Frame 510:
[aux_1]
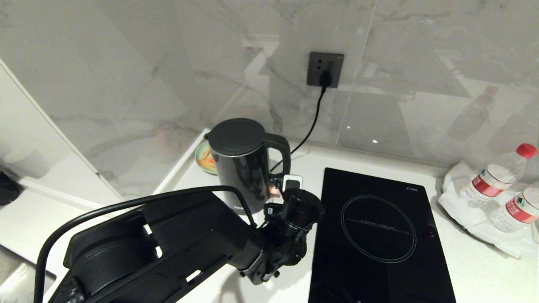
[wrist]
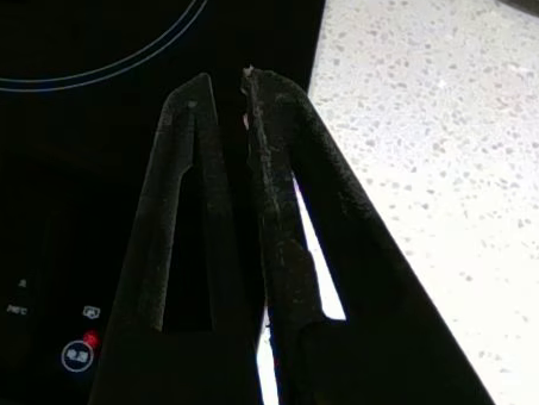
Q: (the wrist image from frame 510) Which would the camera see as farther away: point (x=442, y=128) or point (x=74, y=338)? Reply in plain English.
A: Point (x=442, y=128), I'd say.
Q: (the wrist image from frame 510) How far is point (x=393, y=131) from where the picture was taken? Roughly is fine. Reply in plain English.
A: Its depth is about 38 centimetres.
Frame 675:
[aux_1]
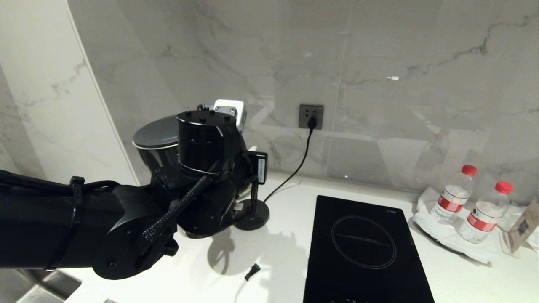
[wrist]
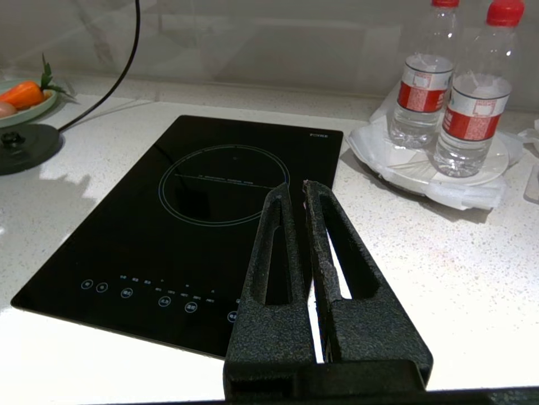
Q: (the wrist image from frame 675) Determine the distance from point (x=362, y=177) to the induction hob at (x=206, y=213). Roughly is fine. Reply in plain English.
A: Roughly 23 centimetres in a straight line.
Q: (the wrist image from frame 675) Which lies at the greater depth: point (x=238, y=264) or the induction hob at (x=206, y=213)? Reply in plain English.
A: It's the induction hob at (x=206, y=213).
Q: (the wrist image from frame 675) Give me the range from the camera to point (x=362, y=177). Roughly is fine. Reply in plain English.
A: The camera is 53 centimetres from point (x=362, y=177).
